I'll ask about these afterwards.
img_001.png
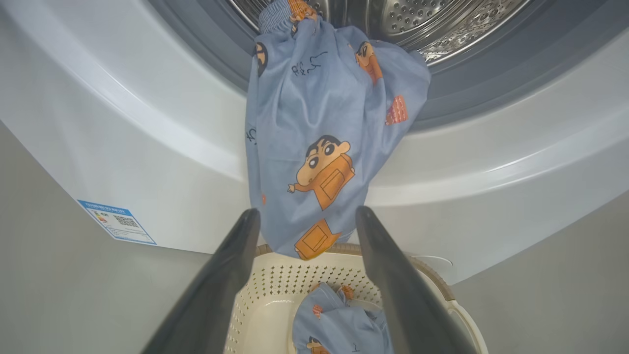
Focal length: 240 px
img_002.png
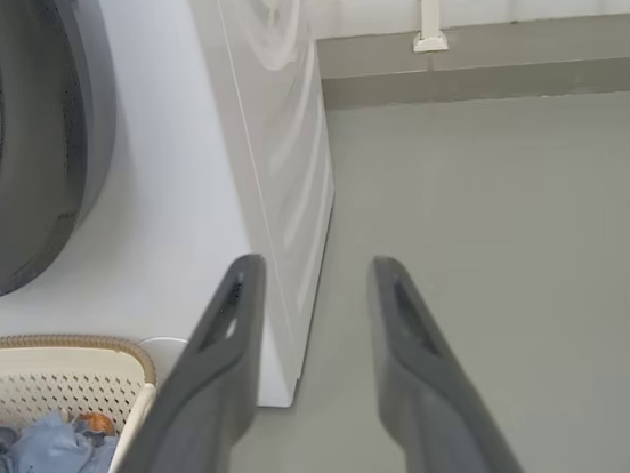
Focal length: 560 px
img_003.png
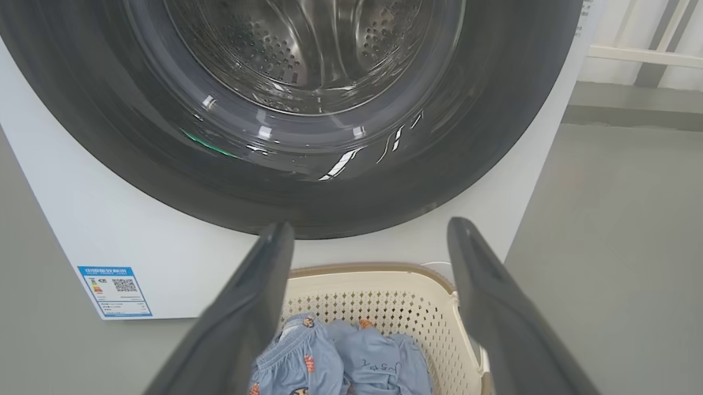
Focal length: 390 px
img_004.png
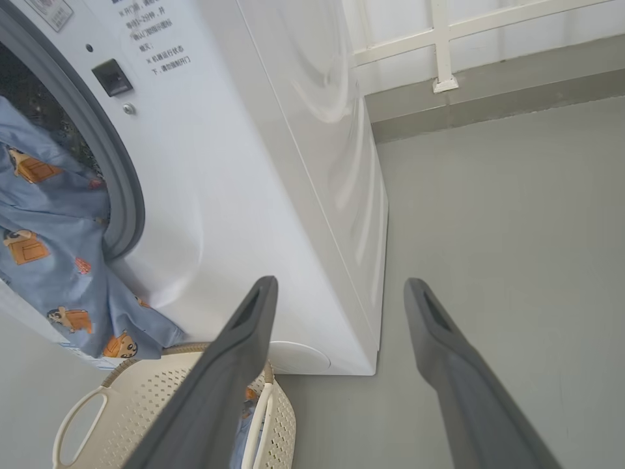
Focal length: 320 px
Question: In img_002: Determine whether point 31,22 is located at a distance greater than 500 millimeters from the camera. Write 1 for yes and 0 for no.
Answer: 0

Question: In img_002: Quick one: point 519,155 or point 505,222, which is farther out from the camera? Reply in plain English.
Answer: Of point 505,222 and point 519,155, the one sitting further away is point 519,155.

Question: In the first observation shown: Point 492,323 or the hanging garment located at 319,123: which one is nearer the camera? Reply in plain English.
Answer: Of the two, point 492,323 and the hanging garment located at 319,123, the one nearest the camera is the hanging garment located at 319,123.

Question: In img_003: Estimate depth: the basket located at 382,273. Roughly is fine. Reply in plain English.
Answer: The range from the camera to the basket located at 382,273 is 542 millimeters.

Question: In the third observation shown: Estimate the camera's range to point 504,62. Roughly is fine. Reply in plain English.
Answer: From the lens, point 504,62 is about 334 millimeters away.

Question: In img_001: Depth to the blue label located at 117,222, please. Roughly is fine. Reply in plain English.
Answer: The distance between the lens and the blue label located at 117,222 is 321 millimeters.

